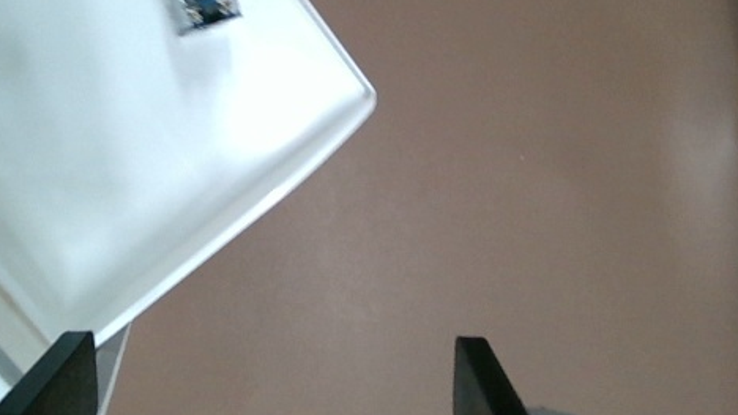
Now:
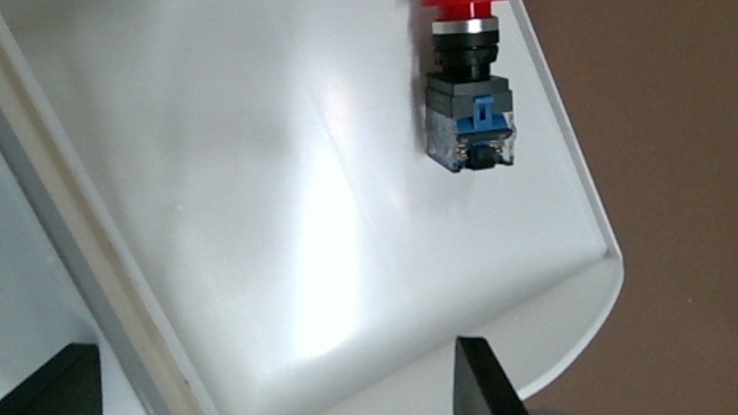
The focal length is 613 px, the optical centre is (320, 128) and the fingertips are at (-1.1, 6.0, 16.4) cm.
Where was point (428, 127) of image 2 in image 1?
[175, 7]
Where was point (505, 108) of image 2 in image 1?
out of view
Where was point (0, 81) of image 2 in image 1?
out of view
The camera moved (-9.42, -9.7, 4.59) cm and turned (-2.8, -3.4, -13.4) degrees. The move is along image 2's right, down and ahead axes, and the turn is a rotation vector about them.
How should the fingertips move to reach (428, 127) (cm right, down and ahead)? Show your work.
Match in image 1: (175, 7)
Lens distortion: small
Corrected for the turn = (175, 7) rotated by (2.8, 3.4, 13.4) degrees = (246, -49)
Parallax in x = 246 - 428 = -182 px
Pixels from centre = 246 - 320 = -74 px
Depth = (focal length * move right - pixels from centre * move ahead) / parallax = (613 * (-9.42) - (-74) * 4.59) / (-182) = (-5774.46 - (-339.66)) / (-182) = -5434.8 / (-182) = 29.9 cm
Right of the camera = (x - centre x) * depth / focal length = (428 - 320) * 29.9 / 613 = 5.3 cm
Down from the camera = (y - centre y) * depth / focal length = (127 - 128) * 29.9 / 613 = 0.0 cm
From the fingertips = (right, down, depth) - fingertips = (5.3, 0.0, 29.9) - (-1.1, 6.0, 16.4) = (6.4, -6.0, 13.5) cm
Between the fingers? no
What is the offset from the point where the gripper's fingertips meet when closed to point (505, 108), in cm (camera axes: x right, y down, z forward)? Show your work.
Match in image 1: out of view, so can't triangulate
Estimated depth: about 27.0 cm
Right of the camera = (x - centre x) * depth / focal length = (505 - 320) * 27.0 / 613 = 8.1 cm
Down from the camera = (y - centre y) * depth / focal length = (108 - 128) * 27.0 / 613 = -0.9 cm
From the fingertips = (right, down, depth) - fingertips = (8.1, -0.9, 27.0) - (-1.1, 6.0, 16.4) = (9.2, -6.9, 10.6) cm
Between the fingers? no
